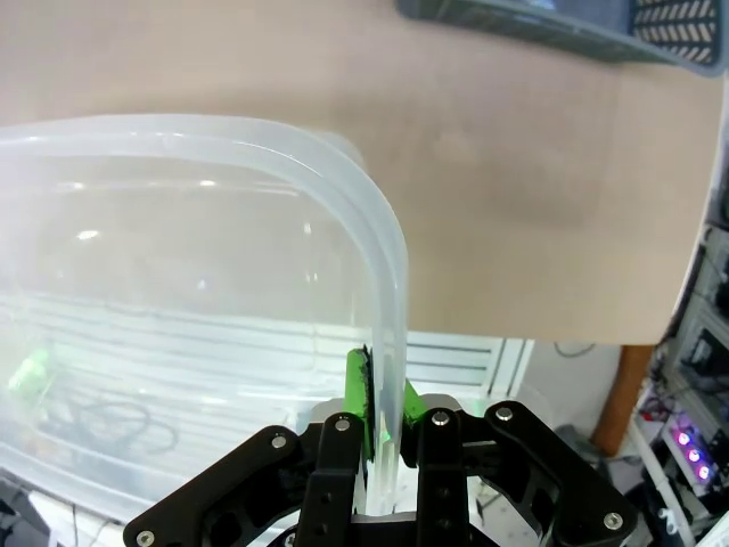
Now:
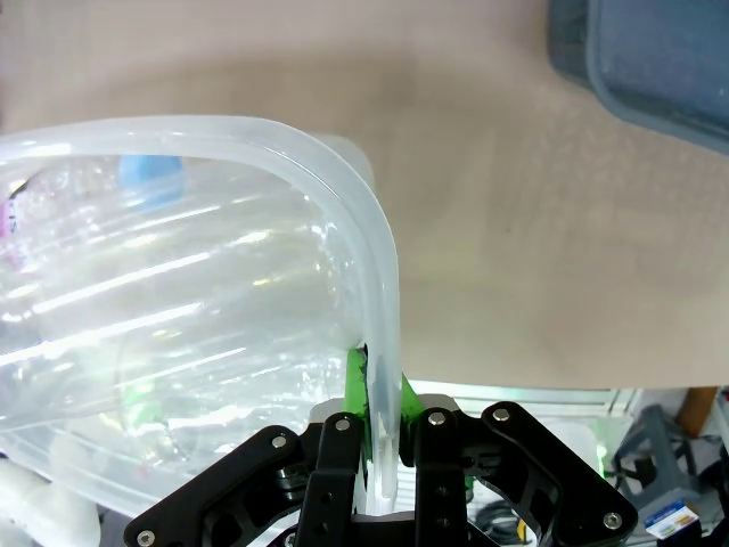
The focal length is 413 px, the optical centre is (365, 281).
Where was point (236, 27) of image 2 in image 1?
out of view
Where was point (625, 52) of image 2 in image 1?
out of view
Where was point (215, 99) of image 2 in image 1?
[99, 39]
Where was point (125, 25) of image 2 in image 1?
out of view
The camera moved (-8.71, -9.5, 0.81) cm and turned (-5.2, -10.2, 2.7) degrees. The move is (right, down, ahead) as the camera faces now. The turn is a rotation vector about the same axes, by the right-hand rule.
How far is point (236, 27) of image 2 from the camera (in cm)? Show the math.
Match in image 1: out of view, so can't triangulate
Depth ≈ 25.1 cm
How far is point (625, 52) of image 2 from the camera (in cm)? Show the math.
Match in image 1: out of view, so can't triangulate
Depth ≈ 20.8 cm
